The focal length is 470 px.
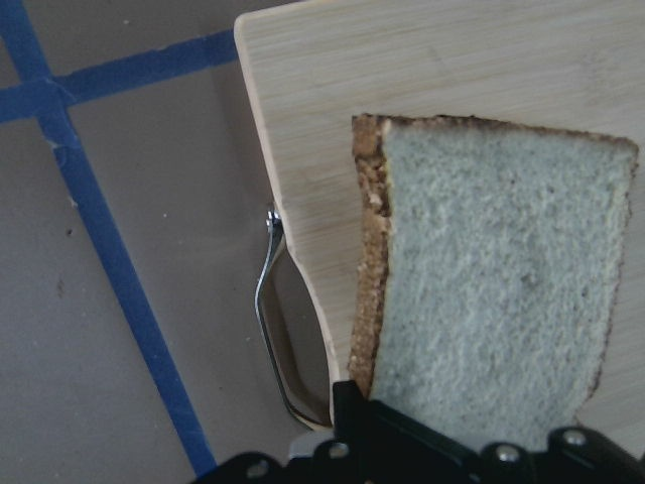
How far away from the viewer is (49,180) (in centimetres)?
16.1

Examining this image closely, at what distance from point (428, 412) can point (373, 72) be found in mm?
114

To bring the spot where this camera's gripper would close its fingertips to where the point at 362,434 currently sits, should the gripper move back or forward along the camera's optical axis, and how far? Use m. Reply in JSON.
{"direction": "back", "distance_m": 0.036}

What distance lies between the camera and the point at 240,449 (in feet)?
0.667

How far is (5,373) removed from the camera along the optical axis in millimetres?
176

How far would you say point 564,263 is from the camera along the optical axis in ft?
0.534

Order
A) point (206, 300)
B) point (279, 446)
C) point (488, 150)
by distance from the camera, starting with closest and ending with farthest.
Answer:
point (488, 150) → point (206, 300) → point (279, 446)

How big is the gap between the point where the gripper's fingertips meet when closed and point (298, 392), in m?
0.046

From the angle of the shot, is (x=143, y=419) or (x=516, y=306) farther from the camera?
(x=143, y=419)

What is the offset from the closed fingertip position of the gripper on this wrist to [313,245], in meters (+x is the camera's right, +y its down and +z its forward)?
(-0.016, -0.056, 0.009)

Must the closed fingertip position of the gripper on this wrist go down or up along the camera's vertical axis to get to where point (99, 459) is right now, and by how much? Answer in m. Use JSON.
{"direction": "down", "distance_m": 0.032}

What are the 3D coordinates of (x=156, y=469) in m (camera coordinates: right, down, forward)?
(-0.071, 0.097, 0.199)

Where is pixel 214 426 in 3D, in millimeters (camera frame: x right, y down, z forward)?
(-47, 78, 198)

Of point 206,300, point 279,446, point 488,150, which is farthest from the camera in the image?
point 279,446

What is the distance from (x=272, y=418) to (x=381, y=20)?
16.2cm

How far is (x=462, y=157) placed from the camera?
14.7 cm

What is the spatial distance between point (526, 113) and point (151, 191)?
0.451ft

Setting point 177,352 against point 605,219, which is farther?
point 177,352

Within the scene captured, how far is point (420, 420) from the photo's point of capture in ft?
0.504

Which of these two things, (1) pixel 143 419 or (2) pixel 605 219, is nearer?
(2) pixel 605 219

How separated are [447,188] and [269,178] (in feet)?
0.214

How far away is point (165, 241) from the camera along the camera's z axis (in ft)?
0.569

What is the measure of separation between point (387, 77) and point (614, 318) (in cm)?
14.1

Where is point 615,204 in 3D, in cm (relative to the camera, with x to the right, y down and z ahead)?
(10.1, -1.3, 16.3)

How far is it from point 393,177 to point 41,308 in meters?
0.136

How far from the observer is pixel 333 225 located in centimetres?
16.8

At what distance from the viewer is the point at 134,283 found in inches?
6.91
